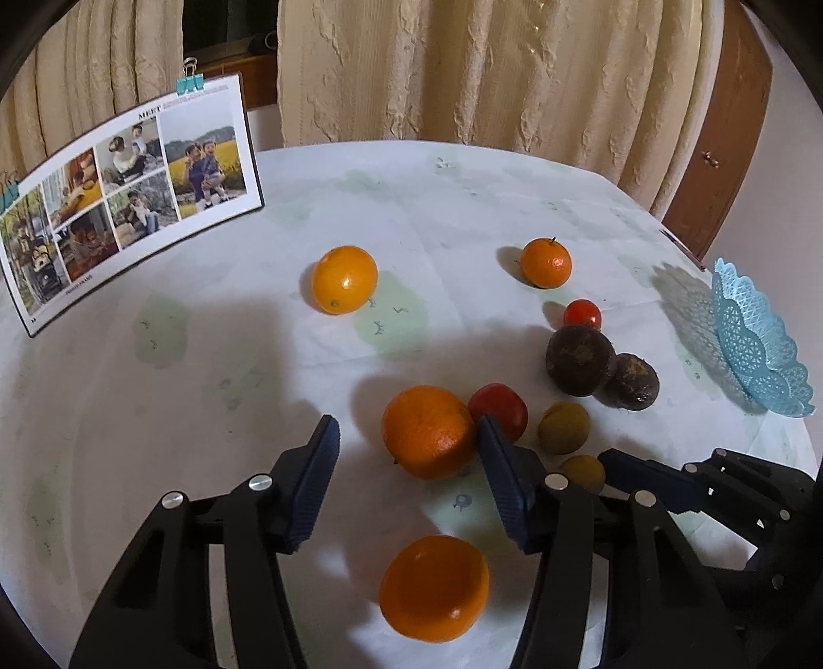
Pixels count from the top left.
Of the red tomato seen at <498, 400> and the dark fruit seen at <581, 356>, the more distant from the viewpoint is the dark fruit.
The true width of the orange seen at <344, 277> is 4.0 cm.
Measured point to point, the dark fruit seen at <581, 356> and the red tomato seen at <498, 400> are 6.0 cm apart.
